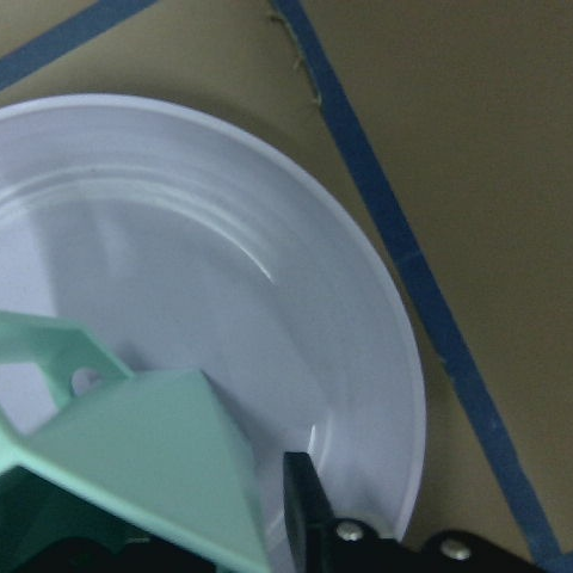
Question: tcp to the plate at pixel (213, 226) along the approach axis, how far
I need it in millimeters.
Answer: 31 millimeters

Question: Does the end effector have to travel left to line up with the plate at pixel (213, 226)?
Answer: yes

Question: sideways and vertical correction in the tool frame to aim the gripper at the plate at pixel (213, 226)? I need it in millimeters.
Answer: 10 millimeters to the left, 75 millimeters up

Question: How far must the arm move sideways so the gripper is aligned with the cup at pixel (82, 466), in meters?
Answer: 0.032 meters to the left

